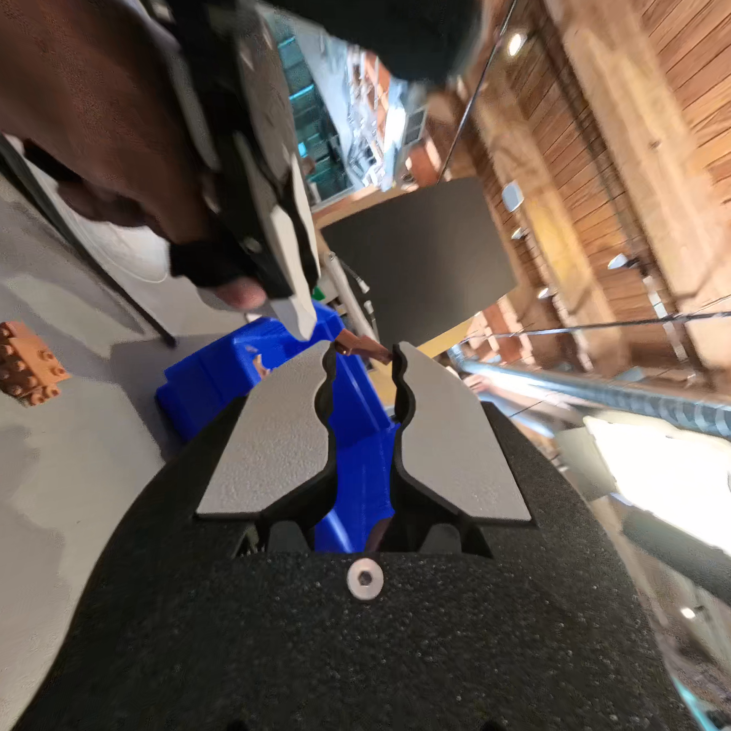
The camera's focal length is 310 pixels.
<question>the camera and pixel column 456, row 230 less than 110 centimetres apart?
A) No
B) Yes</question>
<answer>B</answer>
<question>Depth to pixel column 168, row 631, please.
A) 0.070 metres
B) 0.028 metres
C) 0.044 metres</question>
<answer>C</answer>
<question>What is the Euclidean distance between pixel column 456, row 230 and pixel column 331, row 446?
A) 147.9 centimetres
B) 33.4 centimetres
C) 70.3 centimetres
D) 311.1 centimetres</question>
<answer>C</answer>
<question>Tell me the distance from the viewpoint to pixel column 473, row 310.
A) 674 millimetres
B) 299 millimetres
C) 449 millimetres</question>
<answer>A</answer>
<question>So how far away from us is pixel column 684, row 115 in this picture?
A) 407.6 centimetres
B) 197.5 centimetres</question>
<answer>B</answer>
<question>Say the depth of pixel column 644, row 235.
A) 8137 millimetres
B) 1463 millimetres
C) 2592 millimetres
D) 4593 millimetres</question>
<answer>C</answer>
